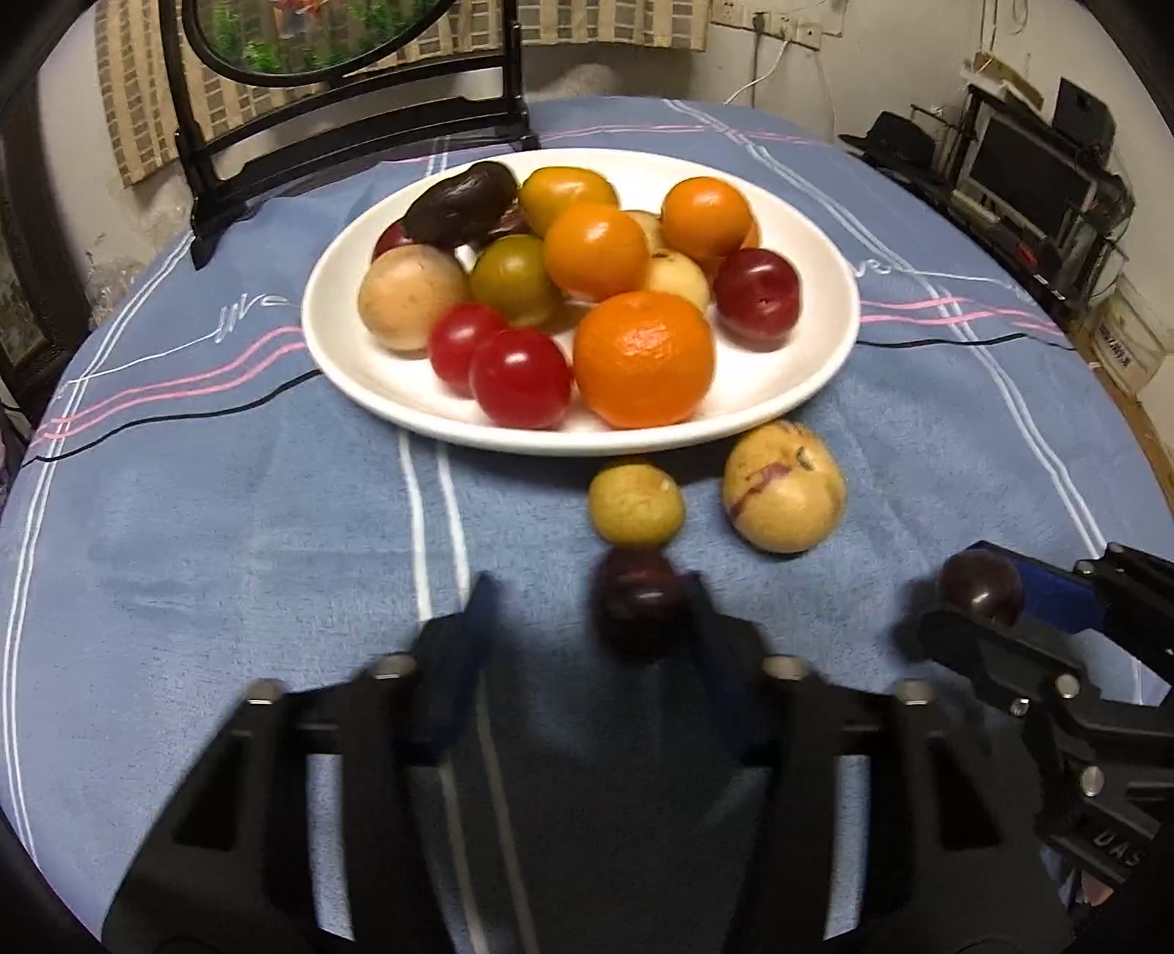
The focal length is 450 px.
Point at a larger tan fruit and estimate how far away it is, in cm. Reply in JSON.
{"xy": [783, 488], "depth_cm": 11.4}
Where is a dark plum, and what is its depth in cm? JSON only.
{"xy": [638, 612], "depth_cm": 10.5}
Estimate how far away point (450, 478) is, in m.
0.142
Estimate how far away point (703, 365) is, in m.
0.129
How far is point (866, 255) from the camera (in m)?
0.239
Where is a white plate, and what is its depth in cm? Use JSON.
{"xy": [806, 381], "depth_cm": 12.8}
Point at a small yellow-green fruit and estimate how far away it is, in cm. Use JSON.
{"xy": [635, 503], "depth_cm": 11.9}
